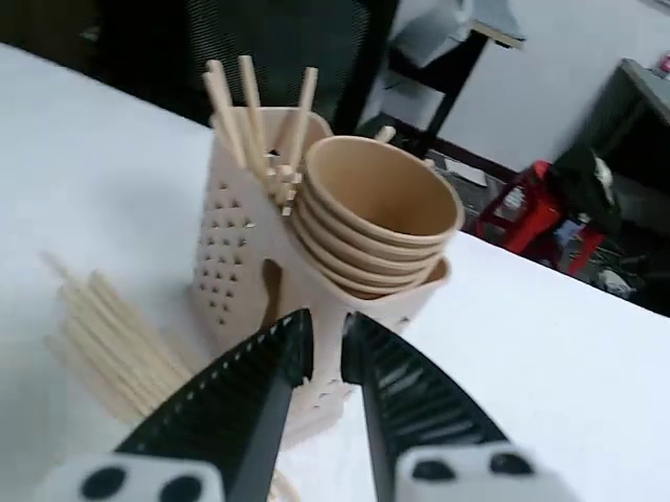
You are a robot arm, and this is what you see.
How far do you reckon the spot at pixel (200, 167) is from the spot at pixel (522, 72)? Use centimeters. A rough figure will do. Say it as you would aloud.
One hundred sixty centimetres.
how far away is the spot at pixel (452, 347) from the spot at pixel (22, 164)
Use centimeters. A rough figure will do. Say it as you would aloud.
Forty centimetres.
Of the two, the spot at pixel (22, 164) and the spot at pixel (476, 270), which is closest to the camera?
The spot at pixel (22, 164).
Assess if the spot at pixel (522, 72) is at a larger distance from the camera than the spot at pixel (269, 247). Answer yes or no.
Yes.
